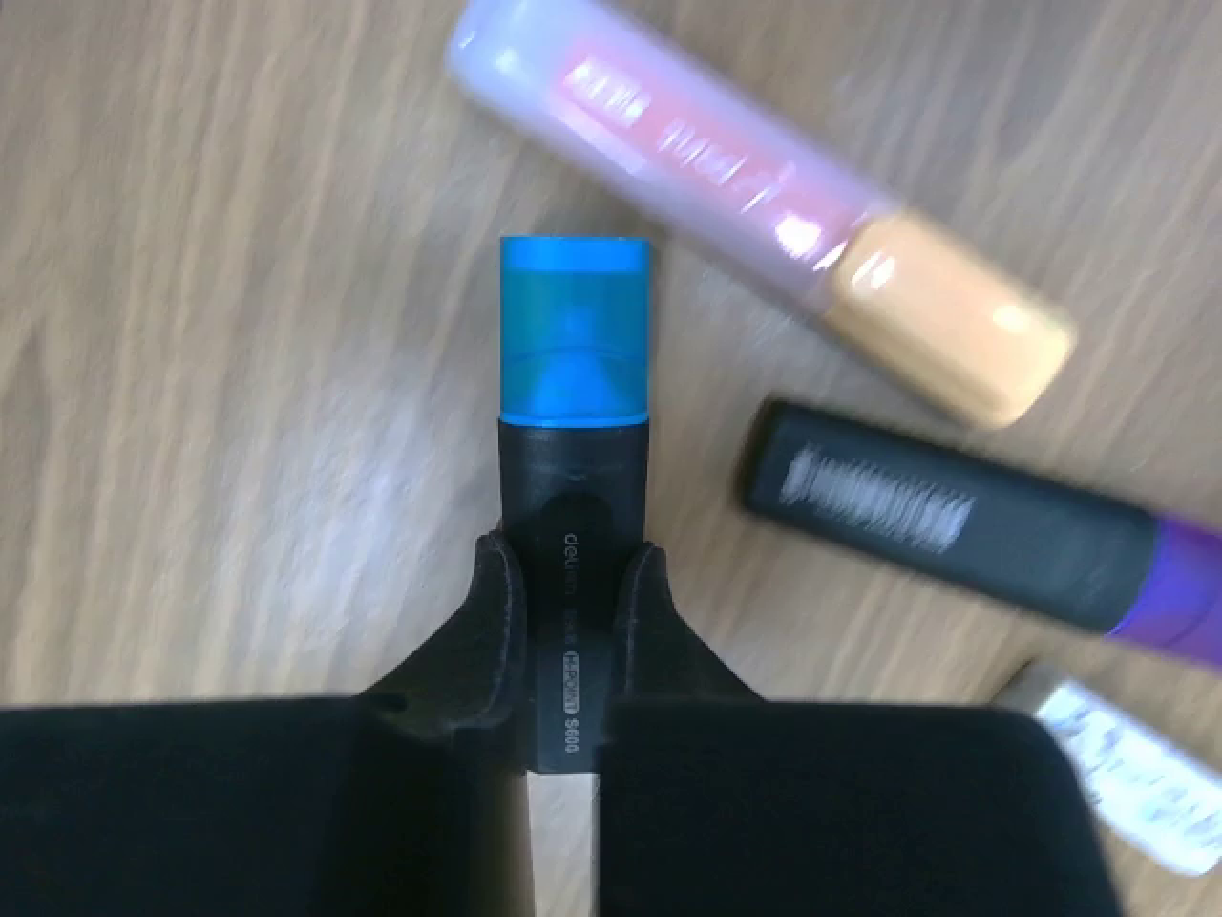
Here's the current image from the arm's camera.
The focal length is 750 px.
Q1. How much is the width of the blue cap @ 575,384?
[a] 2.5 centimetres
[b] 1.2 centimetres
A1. [a]

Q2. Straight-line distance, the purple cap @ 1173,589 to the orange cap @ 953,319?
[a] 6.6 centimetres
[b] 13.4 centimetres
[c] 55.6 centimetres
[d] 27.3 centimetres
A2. [a]

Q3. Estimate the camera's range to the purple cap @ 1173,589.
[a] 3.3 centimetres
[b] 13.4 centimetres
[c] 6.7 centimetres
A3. [b]

